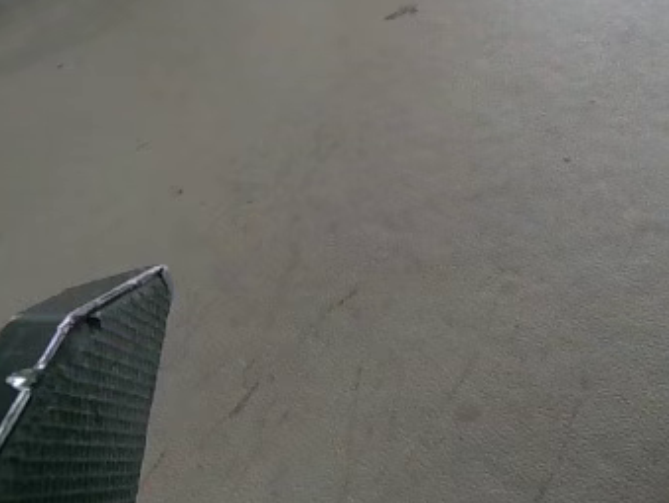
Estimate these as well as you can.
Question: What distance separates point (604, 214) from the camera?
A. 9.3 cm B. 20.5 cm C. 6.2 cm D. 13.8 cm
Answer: D

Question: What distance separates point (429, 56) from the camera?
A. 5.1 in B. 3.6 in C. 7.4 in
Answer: C

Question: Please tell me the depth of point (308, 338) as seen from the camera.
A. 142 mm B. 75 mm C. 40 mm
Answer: A

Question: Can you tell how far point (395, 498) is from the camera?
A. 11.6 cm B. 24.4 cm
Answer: A

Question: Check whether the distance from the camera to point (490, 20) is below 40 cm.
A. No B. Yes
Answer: B

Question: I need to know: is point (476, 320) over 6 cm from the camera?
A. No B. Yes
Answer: B

